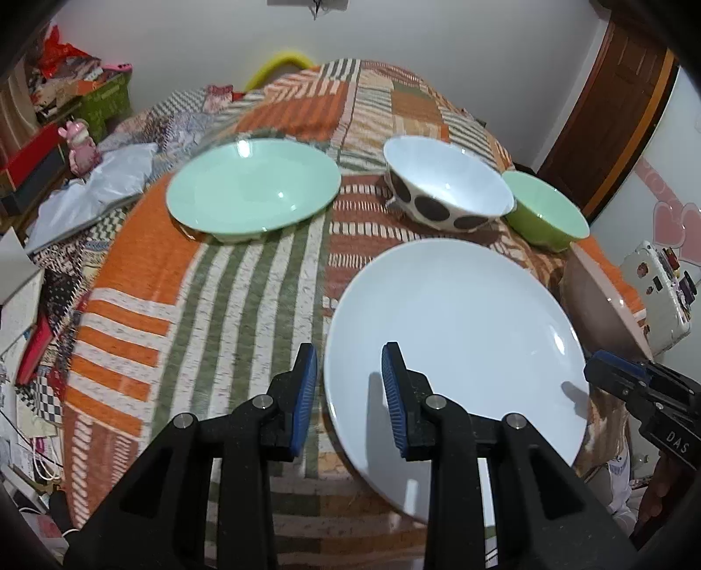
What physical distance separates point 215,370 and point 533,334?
224mm

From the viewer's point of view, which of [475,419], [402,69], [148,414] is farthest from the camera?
[402,69]

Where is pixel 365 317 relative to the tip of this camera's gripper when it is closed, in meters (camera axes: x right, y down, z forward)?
(0.008, -0.016, 0.020)

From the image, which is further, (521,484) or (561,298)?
(561,298)

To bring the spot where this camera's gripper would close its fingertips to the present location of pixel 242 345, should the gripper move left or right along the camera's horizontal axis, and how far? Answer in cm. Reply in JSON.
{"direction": "left", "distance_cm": 6.7}

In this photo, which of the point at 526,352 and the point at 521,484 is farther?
the point at 526,352

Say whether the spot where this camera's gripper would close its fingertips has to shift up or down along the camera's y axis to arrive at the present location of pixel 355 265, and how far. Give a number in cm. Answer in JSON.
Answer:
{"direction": "up", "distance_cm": 4.8}

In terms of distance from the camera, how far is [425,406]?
7.4 centimetres

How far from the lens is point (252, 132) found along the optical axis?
329 mm

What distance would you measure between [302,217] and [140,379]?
0.176 m

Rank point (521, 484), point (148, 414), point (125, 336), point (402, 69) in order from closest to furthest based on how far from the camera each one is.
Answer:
point (521, 484) < point (148, 414) < point (125, 336) < point (402, 69)

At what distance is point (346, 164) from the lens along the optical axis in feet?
1.004

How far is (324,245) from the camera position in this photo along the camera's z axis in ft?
0.686

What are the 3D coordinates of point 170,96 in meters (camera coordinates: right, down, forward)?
(-0.649, -0.668, 0.621)

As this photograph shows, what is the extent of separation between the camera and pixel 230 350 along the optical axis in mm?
153

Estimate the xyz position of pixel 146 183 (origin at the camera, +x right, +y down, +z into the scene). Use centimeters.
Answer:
(-46.7, -22.9, 45.2)

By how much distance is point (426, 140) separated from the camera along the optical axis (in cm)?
28.3

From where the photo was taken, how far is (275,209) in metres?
0.237

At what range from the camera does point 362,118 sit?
0.416m

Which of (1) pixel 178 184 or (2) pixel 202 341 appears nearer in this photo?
(2) pixel 202 341

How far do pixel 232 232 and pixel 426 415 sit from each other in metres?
0.189

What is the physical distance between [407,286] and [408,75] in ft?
2.518

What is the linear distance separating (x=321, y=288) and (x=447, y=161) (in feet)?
0.756

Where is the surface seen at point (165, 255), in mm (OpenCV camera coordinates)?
(-155, -23, 185)

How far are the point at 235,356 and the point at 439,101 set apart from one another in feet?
2.379

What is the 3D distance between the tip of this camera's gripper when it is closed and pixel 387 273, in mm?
60

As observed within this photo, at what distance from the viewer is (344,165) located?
30.5 cm
